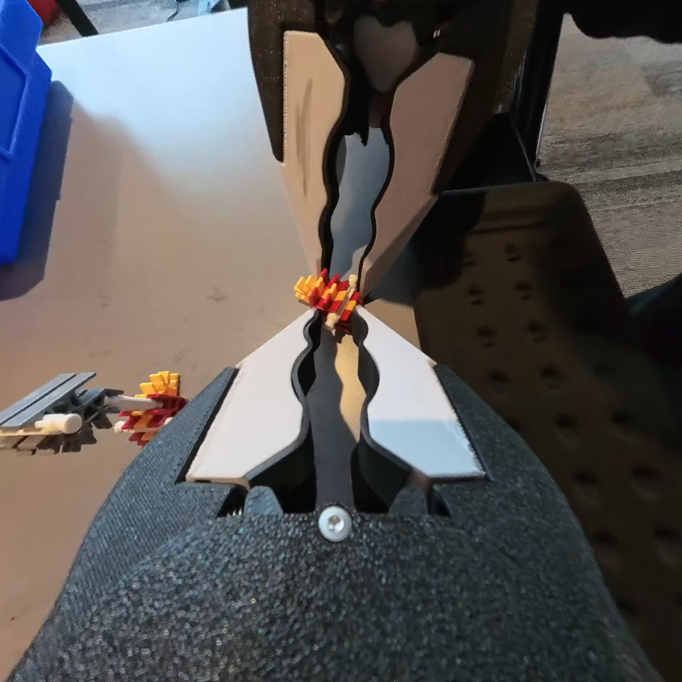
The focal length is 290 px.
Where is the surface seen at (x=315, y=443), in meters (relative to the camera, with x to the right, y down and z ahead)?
(-0.013, 0.053, 0.148)

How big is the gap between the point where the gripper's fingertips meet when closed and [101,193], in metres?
0.20

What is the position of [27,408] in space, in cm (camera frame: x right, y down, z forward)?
(-10.1, 2.2, 9.3)

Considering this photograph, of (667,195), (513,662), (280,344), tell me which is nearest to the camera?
(513,662)

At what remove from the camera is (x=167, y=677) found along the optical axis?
3.6 centimetres

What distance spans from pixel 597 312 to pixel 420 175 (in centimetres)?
10.6

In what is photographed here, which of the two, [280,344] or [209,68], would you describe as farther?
[209,68]

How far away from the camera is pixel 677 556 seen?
0.11 m

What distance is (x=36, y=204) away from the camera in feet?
0.69

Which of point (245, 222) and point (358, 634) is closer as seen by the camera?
point (358, 634)

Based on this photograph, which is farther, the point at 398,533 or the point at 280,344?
the point at 280,344

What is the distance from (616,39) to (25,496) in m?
2.08

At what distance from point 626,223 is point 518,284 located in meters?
1.21

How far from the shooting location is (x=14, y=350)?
0.18 meters

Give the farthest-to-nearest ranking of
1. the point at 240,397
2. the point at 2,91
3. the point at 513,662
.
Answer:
the point at 2,91
the point at 240,397
the point at 513,662

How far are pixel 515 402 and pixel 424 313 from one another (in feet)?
0.19

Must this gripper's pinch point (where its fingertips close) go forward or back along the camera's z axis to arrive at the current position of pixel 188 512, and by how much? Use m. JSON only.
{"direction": "back", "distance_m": 0.095}

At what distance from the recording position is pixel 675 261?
893 mm

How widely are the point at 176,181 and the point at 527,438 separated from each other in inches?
10.40

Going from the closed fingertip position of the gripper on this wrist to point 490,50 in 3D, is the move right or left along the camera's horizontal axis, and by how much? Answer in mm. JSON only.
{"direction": "right", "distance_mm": 48}

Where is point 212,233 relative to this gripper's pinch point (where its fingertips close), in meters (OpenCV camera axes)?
(-0.085, -0.055, 0.038)

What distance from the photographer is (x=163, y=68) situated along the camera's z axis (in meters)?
0.24

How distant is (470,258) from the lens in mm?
148

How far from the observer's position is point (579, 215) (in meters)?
0.15

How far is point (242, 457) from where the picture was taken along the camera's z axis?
0.219 ft

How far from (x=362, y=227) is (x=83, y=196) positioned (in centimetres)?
20.5

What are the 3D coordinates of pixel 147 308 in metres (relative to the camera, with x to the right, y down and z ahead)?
(-0.121, -0.020, 0.178)
